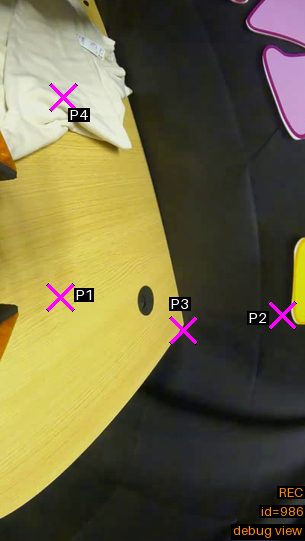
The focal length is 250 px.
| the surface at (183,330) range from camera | 60.1 cm. |
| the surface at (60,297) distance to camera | 27.2 cm. |
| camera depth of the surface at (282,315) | 41.3 cm. |
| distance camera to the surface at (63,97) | 23.9 cm. |
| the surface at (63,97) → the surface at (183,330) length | 56.8 cm. |
